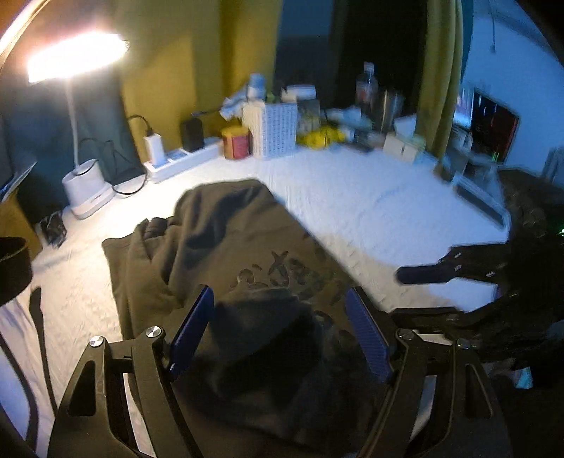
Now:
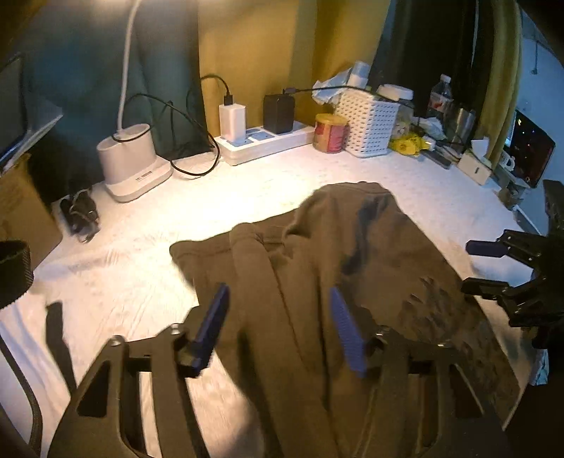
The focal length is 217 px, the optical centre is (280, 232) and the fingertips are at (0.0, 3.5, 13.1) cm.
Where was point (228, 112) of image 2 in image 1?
[148, 142]
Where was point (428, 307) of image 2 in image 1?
[269, 273]
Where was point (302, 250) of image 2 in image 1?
[172, 236]
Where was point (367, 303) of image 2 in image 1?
[210, 271]
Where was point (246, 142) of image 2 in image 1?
[165, 163]
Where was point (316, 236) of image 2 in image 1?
[182, 225]
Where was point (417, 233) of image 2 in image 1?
[282, 215]
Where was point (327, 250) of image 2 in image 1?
[183, 233]
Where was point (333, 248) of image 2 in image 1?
[186, 231]
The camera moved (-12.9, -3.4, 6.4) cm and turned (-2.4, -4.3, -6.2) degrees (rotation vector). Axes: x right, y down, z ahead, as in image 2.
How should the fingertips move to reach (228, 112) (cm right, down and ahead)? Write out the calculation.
Same point in image 1: (148, 142)
Lens distortion: too large to triangulate
Depth ≈ 27.7 cm
Right of the camera ≈ -7.7 cm
Down from the camera ≈ -17.6 cm
From the fingertips = (right, down, depth) - fingertips = (-7.7, -17.6, 27.7) - (0.0, 3.5, 13.1) = (-7.7, -21.1, 14.6) cm
Is that point where the fingertips would close? no
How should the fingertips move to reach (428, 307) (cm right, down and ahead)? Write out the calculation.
Same point in image 1: (269, 273)
Lens distortion: too large to triangulate
Depth ≈ 15.3 cm
Right of the camera ≈ 13.3 cm
Down from the camera ≈ 6.7 cm
From the fingertips = (right, down, depth) - fingertips = (13.3, 6.7, 15.3) - (0.0, 3.5, 13.1) = (13.3, 3.2, 2.2) cm
Is that point where the fingertips would close? no
